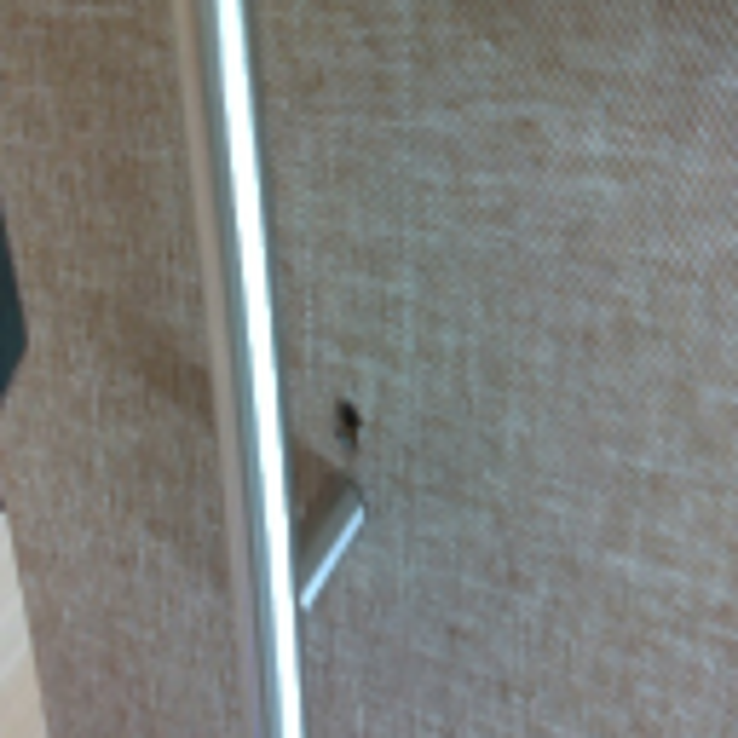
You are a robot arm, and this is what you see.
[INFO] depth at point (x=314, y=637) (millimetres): 165
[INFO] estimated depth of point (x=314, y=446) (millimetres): 152
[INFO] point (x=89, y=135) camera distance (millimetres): 158
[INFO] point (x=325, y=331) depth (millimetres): 143
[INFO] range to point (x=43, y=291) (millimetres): 173
